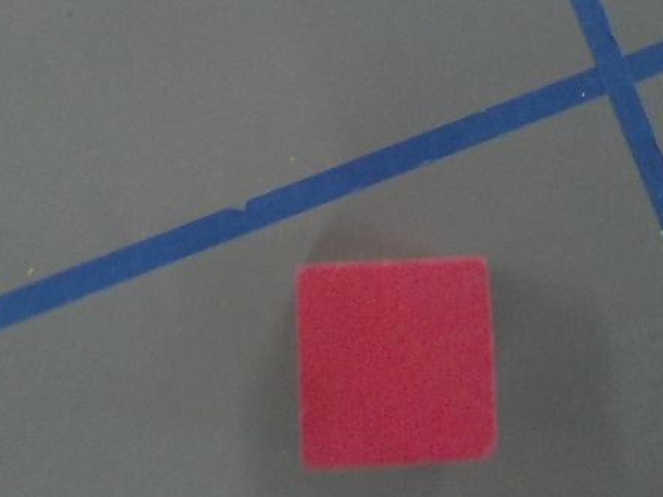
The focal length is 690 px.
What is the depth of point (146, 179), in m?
0.223
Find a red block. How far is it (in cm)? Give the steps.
Position in the image: (395, 334)
Opposite edges: (391, 260), (400, 463)
Apparent size = √((400 − 391)² + (463 − 260)²) = 203 px
Physical size ≈ 5.2 cm
Depth = focal length × physical size ÷ apparent size = 690 × 5.2 ÷ 203 = 17.7 cm
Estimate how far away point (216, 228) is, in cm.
22.3
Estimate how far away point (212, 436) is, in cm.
21.9
